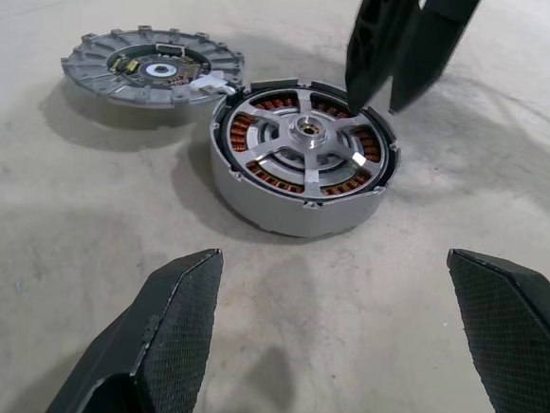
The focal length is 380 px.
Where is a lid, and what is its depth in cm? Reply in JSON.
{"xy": [153, 66], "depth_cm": 20.5}
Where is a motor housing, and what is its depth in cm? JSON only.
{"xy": [302, 166], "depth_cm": 17.7}
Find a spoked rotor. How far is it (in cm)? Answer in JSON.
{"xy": [305, 144], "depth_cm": 18.3}
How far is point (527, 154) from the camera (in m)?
0.262
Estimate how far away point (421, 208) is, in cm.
20.9
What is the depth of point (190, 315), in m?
0.078
